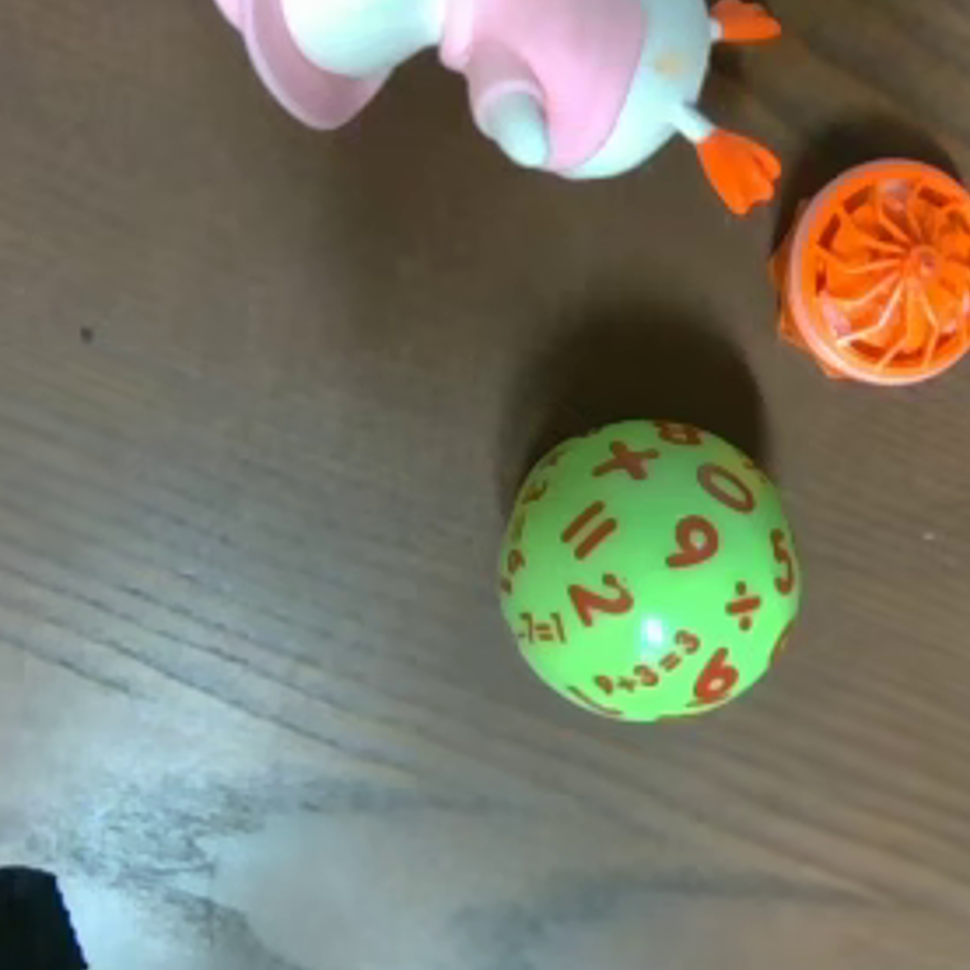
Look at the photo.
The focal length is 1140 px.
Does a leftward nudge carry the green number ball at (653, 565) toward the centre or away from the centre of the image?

Toward the centre.

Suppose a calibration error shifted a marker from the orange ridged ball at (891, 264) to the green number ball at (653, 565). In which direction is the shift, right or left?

Left.

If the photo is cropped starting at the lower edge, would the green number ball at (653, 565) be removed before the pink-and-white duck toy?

Yes.

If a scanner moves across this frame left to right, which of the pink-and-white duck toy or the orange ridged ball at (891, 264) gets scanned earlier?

The pink-and-white duck toy.

